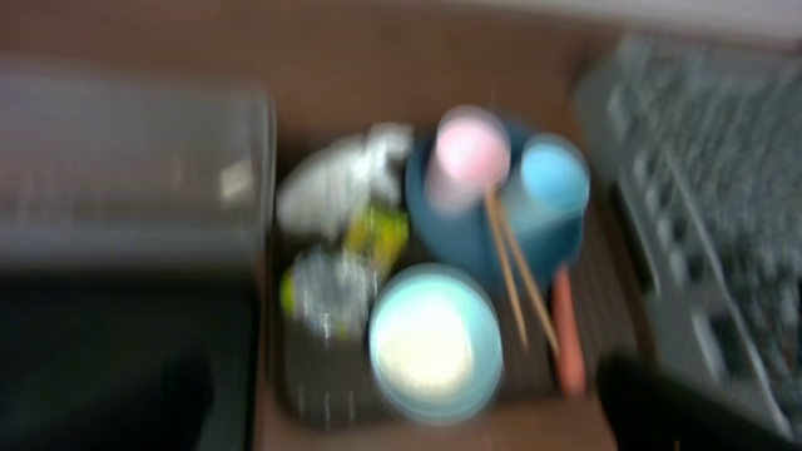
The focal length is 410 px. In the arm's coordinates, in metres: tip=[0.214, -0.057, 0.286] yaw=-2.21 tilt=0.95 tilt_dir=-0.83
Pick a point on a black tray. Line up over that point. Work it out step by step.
Black tray: pixel (125, 312)
Spot straight below the gripper: (315, 412)
Gap right in the picture ≈ -0.169 m
Gap up in the picture ≈ 0.075 m
Picture right, in the arm's axes = (cos(yaw), sin(yaw)) = (cos(-2.21), sin(-2.21)) = (-0.597, -0.803)
Picture up, in the arm's axes = (-sin(yaw), cos(yaw)) = (0.803, -0.597)
Move = gap right × picture right + gap up × picture up = -0.169 × (-0.597, -0.803) + 0.075 × (0.803, -0.597) = (0.161, 0.091) m
Target = tip + move = (0.214, -0.057) + (0.161, 0.091) = (0.375, 0.034) m
Length of the move = √(0.161² + 0.091²) = 0.185 m
Lined up to begin with (within 0.02 m)? 0.185 ≥ 0.02, so no
